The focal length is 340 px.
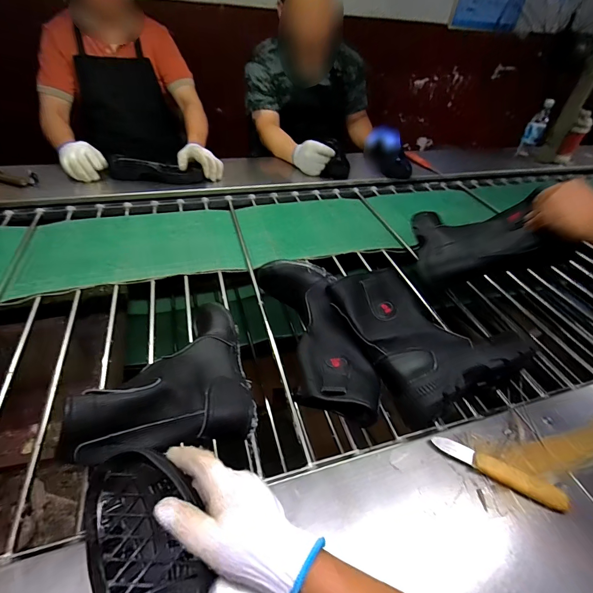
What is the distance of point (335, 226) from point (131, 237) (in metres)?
0.530

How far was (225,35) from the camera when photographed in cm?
186.2

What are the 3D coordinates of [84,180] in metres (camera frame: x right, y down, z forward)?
(-0.585, -0.320, 0.931)

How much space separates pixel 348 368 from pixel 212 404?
218mm

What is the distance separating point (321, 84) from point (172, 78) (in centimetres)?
55.3

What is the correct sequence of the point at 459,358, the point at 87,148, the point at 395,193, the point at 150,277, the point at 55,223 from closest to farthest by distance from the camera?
the point at 459,358, the point at 150,277, the point at 55,223, the point at 87,148, the point at 395,193

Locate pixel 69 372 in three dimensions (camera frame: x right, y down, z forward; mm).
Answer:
(-516, 173, 765)

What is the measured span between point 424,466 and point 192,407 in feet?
1.022

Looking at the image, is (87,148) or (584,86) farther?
(584,86)

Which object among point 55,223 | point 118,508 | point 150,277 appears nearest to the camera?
point 118,508

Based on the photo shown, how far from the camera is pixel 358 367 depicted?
549 mm

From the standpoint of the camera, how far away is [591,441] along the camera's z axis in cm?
47.7

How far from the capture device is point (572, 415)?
0.505 m

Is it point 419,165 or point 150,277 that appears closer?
point 150,277

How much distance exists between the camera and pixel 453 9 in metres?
2.021

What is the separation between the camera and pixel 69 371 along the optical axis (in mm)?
766

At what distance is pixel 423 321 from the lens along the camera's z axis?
0.570 metres

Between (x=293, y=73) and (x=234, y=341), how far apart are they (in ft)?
3.305

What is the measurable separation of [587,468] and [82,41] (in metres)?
1.607

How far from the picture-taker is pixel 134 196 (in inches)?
38.22

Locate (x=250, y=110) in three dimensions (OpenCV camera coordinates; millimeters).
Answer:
(-173, -700, 1269)

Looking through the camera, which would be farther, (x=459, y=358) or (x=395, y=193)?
(x=395, y=193)

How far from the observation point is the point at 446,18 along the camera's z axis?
2049 mm
